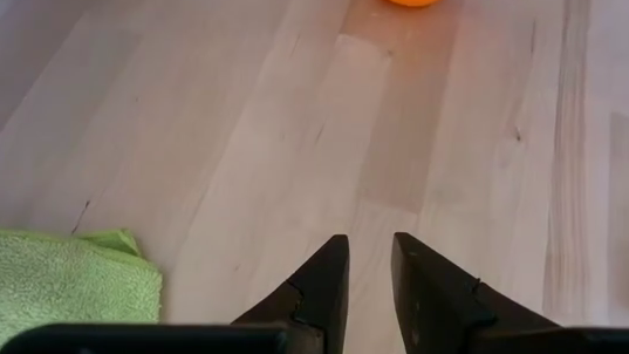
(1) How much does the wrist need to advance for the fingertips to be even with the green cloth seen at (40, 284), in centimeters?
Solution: 6 cm
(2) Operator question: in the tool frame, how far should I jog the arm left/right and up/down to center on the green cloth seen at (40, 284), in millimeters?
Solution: left by 160 mm; down by 55 mm
